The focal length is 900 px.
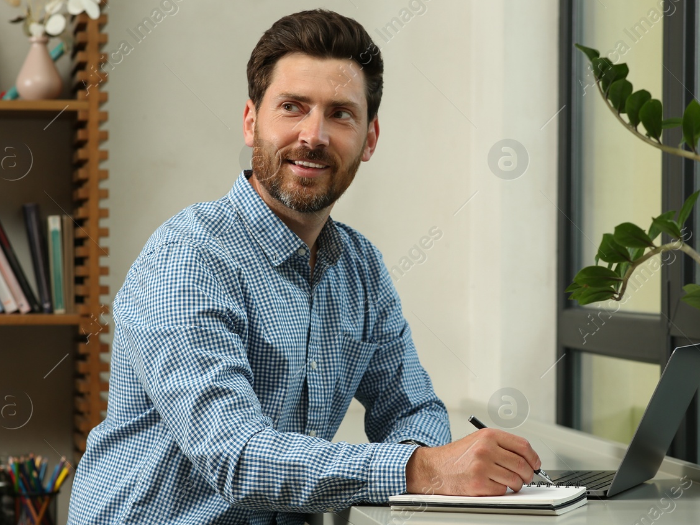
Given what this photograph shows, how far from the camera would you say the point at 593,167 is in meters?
2.28

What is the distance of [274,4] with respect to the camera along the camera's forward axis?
8.15 feet

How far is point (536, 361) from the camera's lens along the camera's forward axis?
2354 mm

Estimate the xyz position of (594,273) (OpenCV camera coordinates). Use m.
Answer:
(0.32, 0.01, 1.18)

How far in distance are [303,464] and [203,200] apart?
1431 millimetres

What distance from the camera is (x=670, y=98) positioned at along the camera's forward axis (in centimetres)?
183

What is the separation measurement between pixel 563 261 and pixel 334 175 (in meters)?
1.05

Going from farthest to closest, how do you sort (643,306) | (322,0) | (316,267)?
(322,0) > (643,306) > (316,267)

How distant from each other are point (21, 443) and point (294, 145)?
130 centimetres

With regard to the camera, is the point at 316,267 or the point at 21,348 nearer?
the point at 316,267

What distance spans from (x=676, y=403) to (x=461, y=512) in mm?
386

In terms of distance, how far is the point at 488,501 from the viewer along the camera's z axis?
1.11m

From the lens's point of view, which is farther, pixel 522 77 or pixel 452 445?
pixel 522 77

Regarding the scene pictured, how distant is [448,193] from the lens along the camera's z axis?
2557 mm

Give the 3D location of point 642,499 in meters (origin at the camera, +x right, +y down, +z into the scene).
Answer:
(0.41, 0.33, 1.25)

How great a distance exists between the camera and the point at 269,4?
2.48 meters

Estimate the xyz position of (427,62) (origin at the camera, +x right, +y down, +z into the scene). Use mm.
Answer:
(220, -565, 2553)

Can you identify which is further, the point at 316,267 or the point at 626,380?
the point at 626,380

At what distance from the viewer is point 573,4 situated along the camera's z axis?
2367 mm

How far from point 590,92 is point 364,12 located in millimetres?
677

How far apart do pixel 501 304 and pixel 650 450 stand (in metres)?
1.08

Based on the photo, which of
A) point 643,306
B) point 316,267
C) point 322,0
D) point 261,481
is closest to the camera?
point 261,481

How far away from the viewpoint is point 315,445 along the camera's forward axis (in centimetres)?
114
